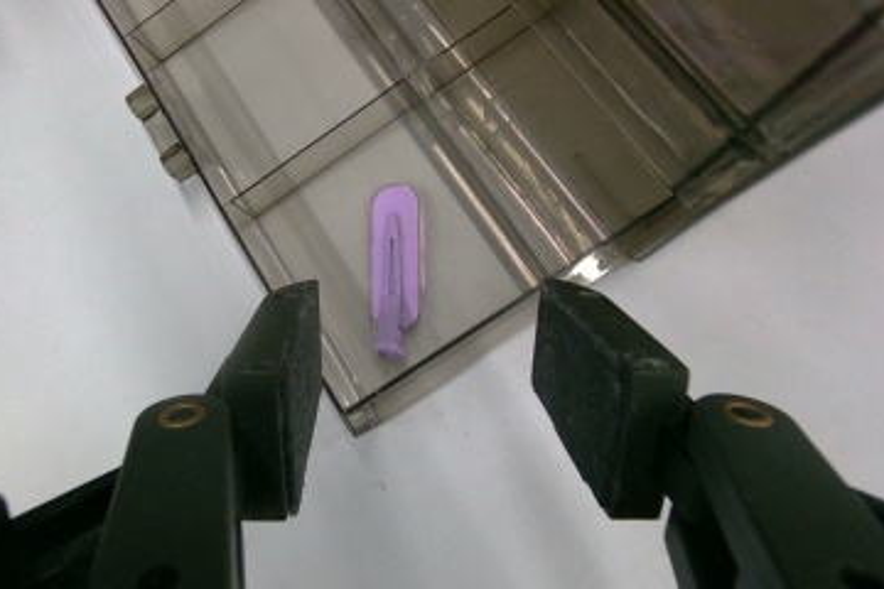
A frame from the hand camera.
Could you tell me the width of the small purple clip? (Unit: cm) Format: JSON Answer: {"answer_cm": 1.6}
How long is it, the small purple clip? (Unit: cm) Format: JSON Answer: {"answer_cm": 5.4}
